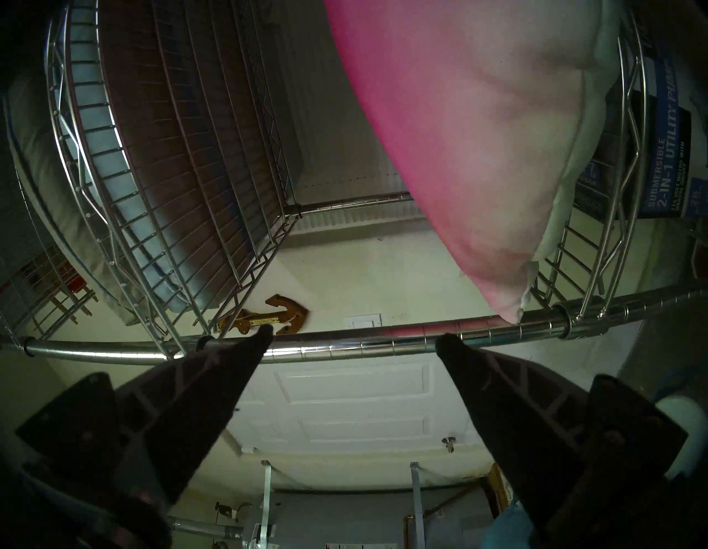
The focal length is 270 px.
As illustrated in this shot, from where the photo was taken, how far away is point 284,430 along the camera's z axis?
130.0cm

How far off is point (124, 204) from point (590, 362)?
1487 millimetres

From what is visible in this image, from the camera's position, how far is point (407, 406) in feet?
3.76

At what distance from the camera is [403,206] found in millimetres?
732

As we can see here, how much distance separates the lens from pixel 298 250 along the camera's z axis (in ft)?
2.45

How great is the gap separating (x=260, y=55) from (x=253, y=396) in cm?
124.8

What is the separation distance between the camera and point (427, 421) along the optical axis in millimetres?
1199

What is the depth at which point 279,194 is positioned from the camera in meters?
0.56

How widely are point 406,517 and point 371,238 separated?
152.5 centimetres

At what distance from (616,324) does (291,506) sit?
196.3 cm

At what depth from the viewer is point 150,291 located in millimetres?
195

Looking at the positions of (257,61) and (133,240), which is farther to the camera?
(257,61)

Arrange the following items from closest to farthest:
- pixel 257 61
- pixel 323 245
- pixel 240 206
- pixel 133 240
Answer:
1. pixel 133 240
2. pixel 240 206
3. pixel 257 61
4. pixel 323 245

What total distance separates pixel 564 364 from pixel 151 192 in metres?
1.36

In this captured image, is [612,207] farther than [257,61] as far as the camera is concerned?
No

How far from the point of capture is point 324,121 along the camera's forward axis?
0.66 meters

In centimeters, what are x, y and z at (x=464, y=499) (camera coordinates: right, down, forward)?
(62.4, 126.2, 128.3)

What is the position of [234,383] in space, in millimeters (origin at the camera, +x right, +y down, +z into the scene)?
(-41, 39, 90)

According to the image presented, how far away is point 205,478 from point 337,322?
1872mm

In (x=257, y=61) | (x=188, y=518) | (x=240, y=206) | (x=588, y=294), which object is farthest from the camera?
(x=188, y=518)

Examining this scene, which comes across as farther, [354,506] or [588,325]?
[354,506]

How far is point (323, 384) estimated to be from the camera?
109.6 cm

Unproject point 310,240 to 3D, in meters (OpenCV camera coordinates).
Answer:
(-0.114, -0.090, 0.734)
